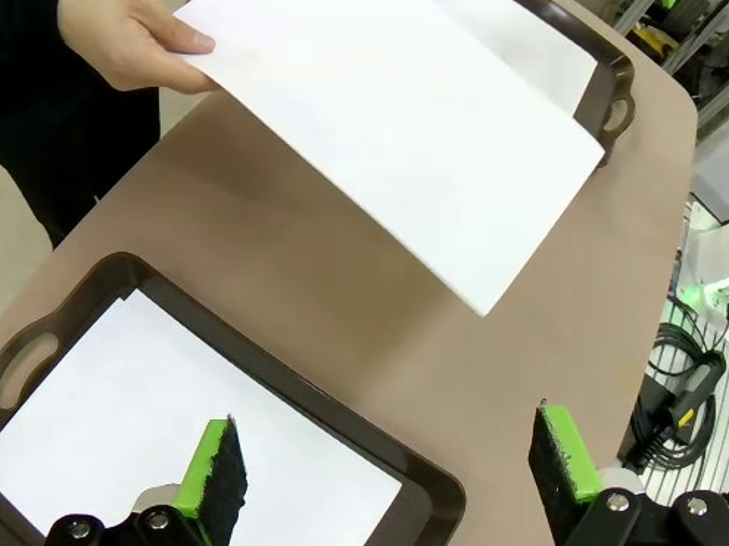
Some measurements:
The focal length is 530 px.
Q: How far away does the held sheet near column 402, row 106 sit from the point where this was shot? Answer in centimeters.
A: 36.3 cm
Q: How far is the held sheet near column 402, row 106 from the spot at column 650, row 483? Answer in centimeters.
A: 66.5 cm
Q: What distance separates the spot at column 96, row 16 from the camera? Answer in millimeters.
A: 290 mm
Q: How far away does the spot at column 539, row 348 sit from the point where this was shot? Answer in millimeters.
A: 547 mm
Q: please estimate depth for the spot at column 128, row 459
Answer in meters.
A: 0.399 m
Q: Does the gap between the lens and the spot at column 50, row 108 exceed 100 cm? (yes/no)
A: No
